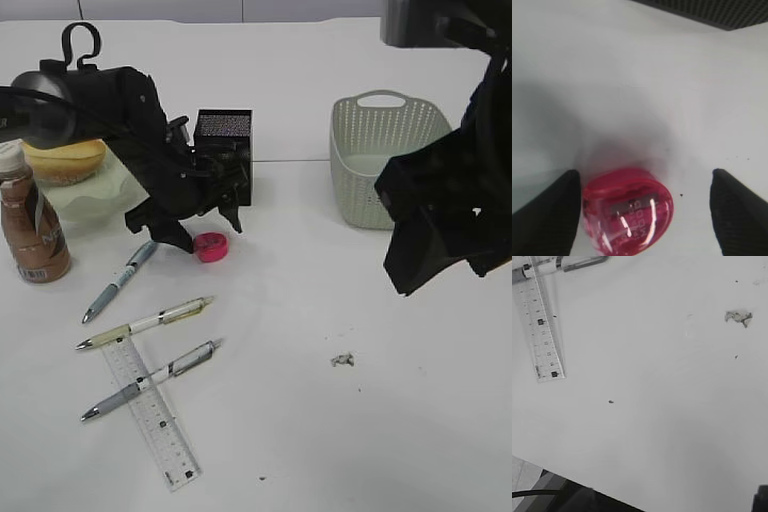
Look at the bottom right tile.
fingertip-to-paper scrap near 737,317 lateral offset: 6.3 centimeters to the right
the paper scrap near 737,317 depth along approach from the jaw tips: 24.0 centimeters
